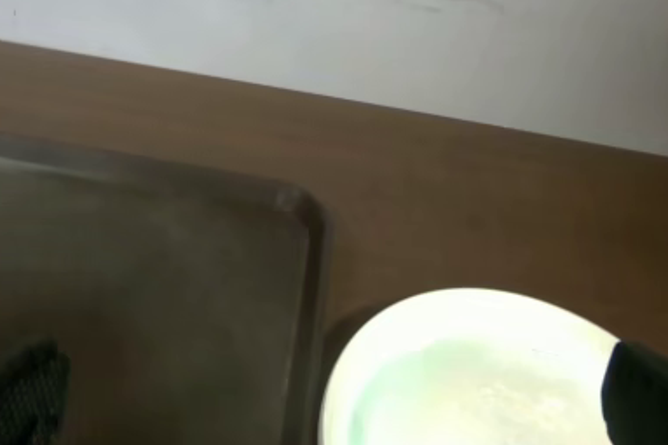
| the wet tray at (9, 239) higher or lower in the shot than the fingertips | higher |
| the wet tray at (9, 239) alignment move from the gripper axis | 20.3 centimeters to the left; 12.0 centimeters down |
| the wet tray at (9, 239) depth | 35.2 centimeters |
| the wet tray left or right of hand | left |
